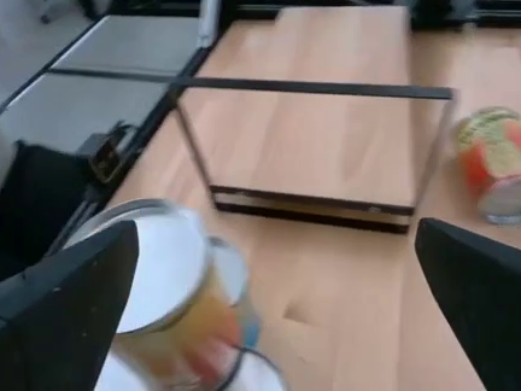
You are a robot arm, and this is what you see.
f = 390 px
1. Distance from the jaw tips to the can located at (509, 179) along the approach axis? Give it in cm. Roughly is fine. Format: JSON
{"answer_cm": 22}
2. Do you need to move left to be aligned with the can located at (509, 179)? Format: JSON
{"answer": false}
